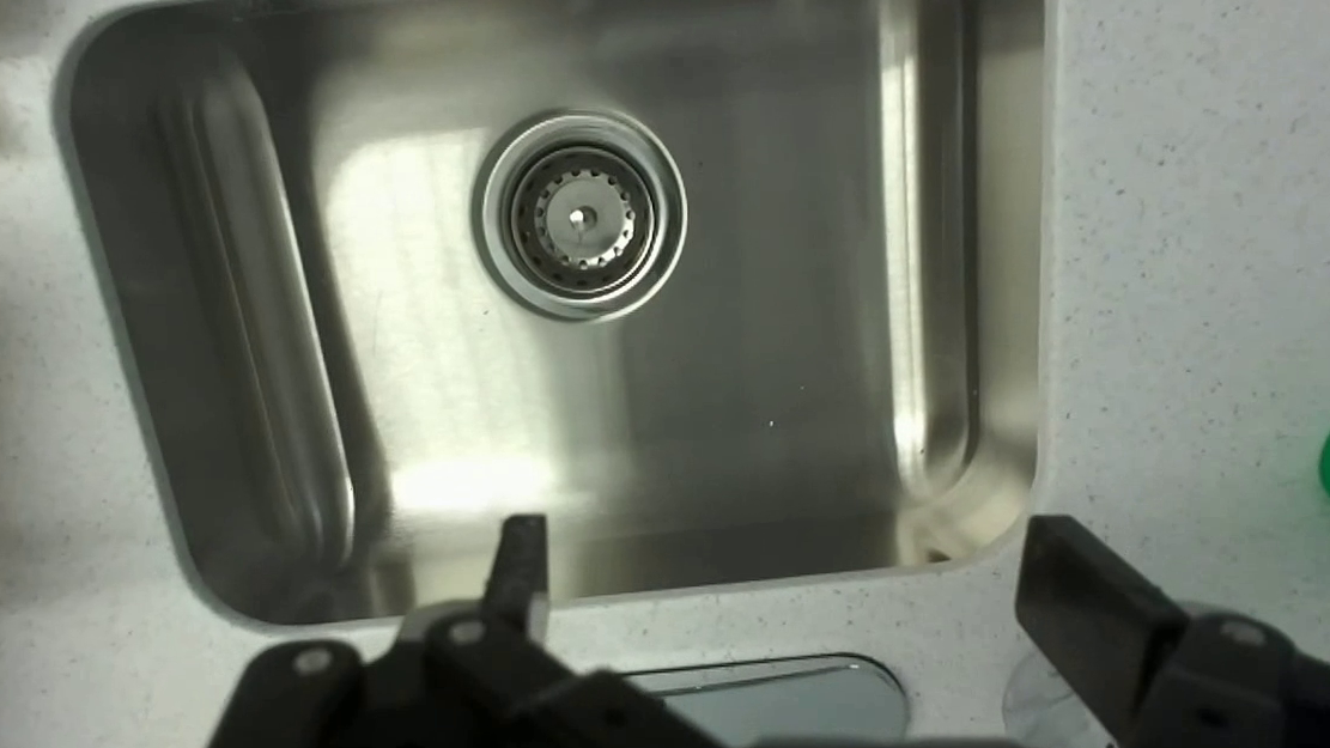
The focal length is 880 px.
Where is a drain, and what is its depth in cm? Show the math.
Position in the image: (583, 207)
Edge pixels: (477, 216), (684, 216)
Apparent size = 684 - 477 = 207 px
True size: about 11.9 cm
Depth = focal length * true size / apparent size = 880 * 11.9 / 207 = 50.6 cm
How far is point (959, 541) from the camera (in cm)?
41.1
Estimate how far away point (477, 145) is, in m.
0.491
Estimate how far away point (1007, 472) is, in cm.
41.3
